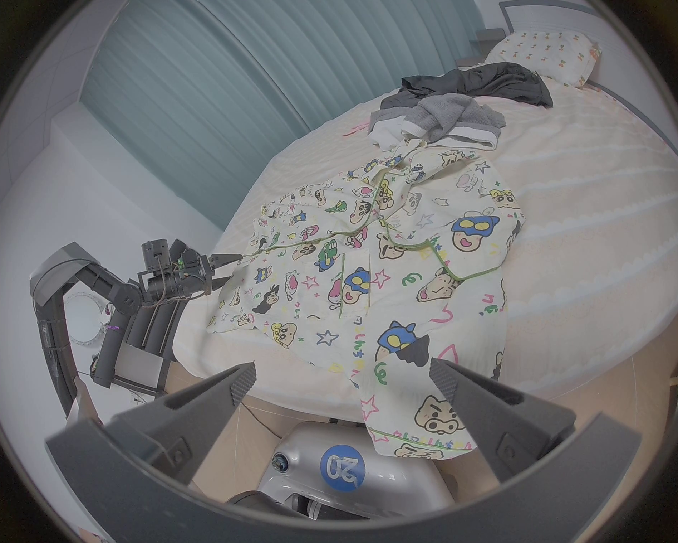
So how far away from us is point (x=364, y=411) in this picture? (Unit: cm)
I'd say 15.8cm.
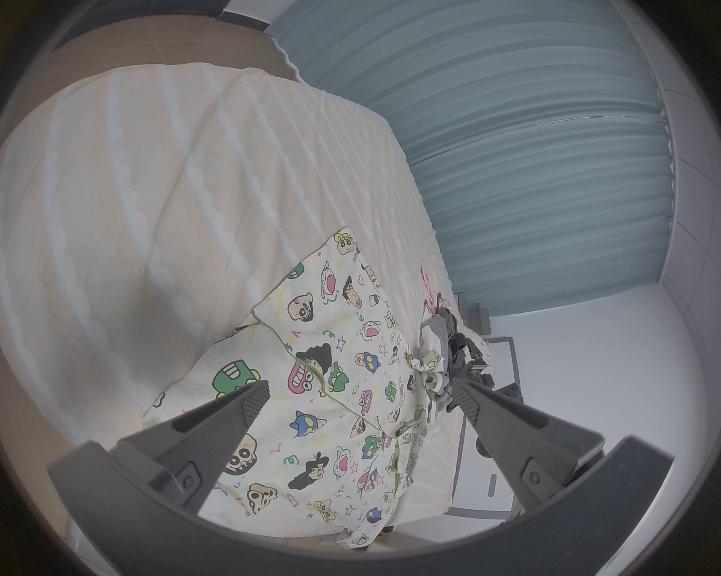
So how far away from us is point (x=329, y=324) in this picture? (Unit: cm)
I'd say 28.5cm.
